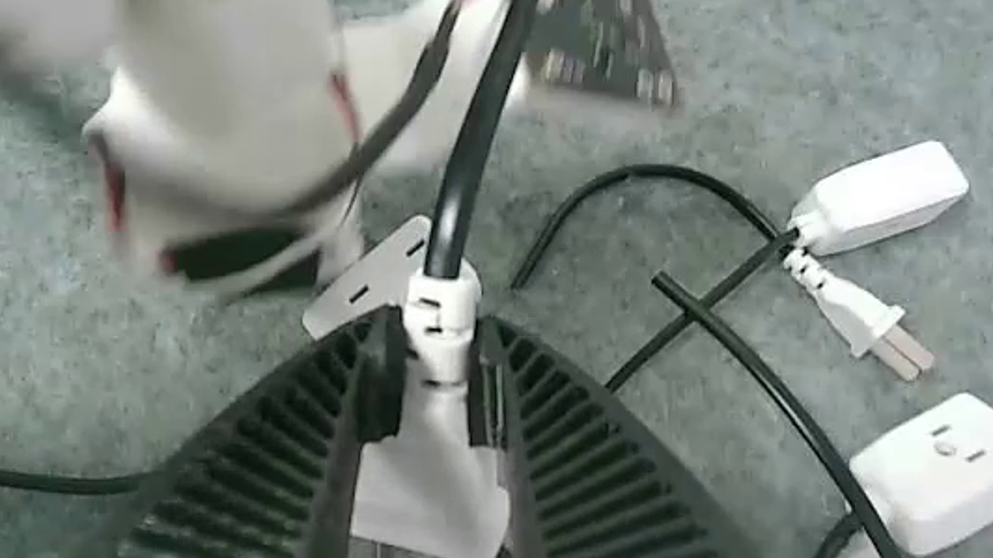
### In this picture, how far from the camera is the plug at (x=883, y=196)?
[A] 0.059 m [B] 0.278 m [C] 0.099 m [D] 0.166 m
B

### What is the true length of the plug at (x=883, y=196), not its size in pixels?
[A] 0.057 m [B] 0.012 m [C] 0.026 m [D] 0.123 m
A

